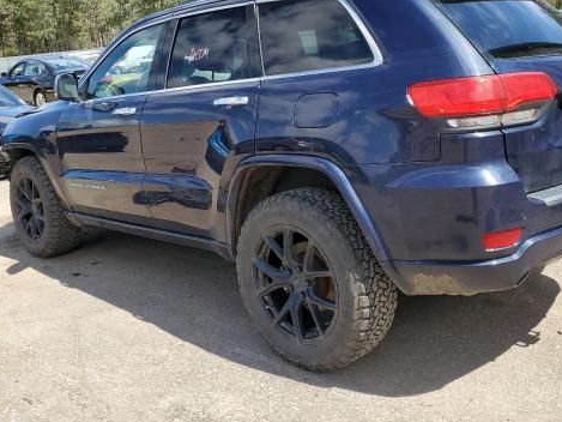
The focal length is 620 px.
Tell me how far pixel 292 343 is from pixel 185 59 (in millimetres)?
1802

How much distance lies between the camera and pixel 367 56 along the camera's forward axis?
108 inches

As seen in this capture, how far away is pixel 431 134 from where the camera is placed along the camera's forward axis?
2.49 meters

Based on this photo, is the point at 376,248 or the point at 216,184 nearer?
the point at 376,248

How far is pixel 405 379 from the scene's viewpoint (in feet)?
9.96

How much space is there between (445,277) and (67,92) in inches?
127

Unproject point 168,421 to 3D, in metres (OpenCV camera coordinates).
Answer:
(-0.51, 0.95, 2.85)

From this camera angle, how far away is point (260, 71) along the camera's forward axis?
3.20 meters

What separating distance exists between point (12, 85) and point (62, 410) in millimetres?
17604

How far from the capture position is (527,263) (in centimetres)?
261

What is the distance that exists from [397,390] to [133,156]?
7.21 ft

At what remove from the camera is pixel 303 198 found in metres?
2.99

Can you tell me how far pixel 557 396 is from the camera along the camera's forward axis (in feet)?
9.21

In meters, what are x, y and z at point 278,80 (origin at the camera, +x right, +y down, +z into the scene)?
(-0.01, -0.64, 3.05)

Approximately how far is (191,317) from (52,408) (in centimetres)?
106

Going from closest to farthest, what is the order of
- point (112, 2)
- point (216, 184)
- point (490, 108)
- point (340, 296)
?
1. point (490, 108)
2. point (340, 296)
3. point (216, 184)
4. point (112, 2)

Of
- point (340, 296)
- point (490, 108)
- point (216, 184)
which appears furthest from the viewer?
point (216, 184)

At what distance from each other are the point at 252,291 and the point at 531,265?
1.41 meters

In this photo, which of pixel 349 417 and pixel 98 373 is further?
pixel 98 373

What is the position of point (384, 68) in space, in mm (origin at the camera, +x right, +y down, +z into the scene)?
(443, -611, 2643)

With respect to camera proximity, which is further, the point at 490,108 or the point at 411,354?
the point at 411,354

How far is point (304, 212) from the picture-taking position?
9.68ft

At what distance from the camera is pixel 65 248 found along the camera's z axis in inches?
203
